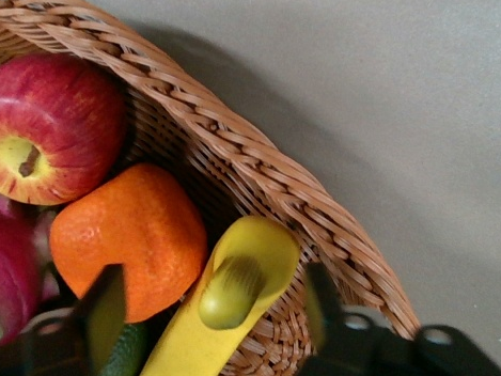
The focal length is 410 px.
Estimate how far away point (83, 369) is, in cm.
9.1
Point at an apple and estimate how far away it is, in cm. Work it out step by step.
Pixel: (43, 123)
Edge pixels: (43, 53), (43, 204)
Span in the image = 204 − 53 = 151 px
Physical span ≈ 7.1 cm
Depth = focal length × physical span / span in the image = 410 × 7.1 / 151 = 19.3 cm
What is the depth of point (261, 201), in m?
0.215
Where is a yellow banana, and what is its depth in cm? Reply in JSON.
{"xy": [250, 269], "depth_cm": 14.3}
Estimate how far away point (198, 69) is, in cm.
22.4
